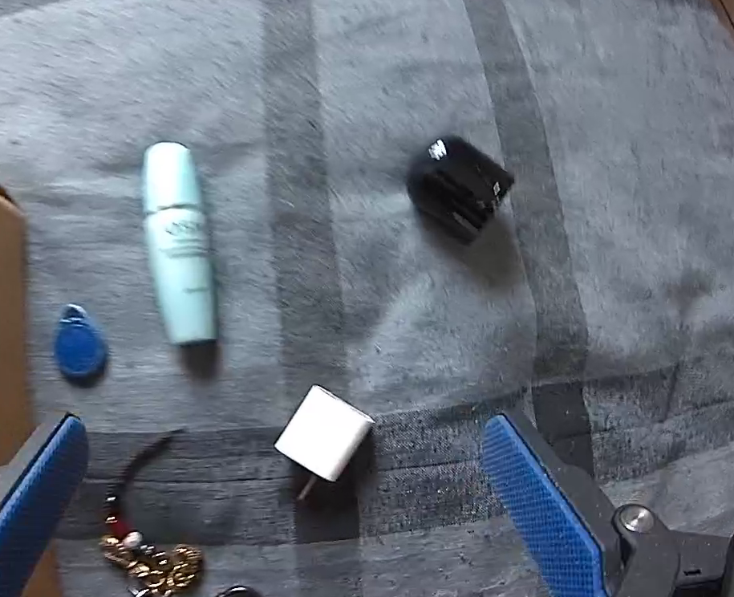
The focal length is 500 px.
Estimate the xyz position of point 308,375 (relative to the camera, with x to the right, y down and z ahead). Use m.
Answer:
(-0.024, 0.032, 0.204)

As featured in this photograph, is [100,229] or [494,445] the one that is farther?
[100,229]

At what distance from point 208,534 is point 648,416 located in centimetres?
21.8

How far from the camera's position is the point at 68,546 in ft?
0.58

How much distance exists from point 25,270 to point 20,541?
0.560ft

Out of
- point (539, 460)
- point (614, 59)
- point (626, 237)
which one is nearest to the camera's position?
point (539, 460)

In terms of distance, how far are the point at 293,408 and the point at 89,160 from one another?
5.94 inches

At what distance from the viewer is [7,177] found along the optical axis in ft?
0.63

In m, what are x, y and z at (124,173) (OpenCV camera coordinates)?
(-0.111, -0.058, 0.205)

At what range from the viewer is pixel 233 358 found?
0.658 feet

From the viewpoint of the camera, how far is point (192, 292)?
0.19 m

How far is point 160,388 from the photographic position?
0.19m

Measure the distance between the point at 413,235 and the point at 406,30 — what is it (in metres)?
0.11

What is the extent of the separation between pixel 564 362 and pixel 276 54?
204mm

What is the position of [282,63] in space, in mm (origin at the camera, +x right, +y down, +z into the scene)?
(-39, -116, 223)

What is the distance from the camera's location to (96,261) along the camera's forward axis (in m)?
0.20

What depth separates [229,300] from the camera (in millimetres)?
204

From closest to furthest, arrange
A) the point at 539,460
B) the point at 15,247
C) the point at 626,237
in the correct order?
1. the point at 539,460
2. the point at 15,247
3. the point at 626,237

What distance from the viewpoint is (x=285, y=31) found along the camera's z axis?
0.742ft

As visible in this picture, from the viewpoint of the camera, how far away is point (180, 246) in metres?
0.19

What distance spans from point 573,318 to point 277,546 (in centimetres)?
16.8

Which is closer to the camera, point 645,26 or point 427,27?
point 427,27
